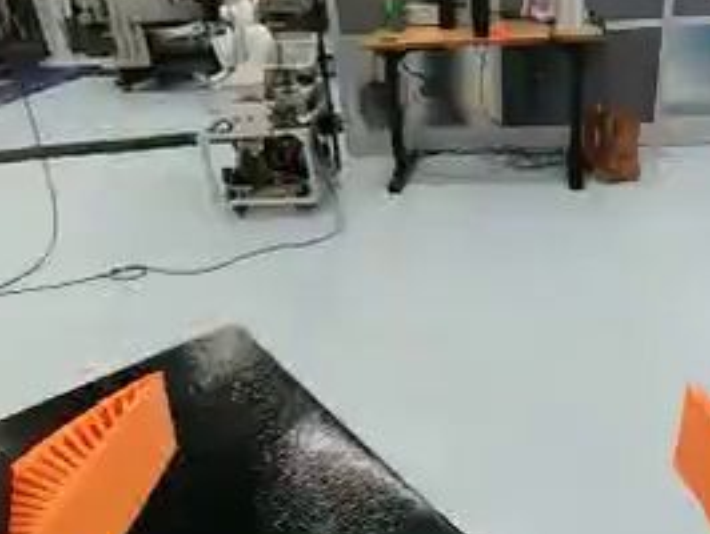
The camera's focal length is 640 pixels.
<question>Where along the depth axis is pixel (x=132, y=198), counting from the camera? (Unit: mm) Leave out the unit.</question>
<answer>3434</answer>
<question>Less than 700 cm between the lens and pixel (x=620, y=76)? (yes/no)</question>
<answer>yes</answer>
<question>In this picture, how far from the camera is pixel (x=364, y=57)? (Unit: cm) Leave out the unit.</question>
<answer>346.9</answer>
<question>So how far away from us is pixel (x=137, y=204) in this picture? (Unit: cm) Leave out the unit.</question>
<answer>335.6</answer>
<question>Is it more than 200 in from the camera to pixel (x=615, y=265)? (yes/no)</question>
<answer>no</answer>
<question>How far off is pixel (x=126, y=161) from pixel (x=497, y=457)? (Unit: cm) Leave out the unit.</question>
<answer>322.9</answer>
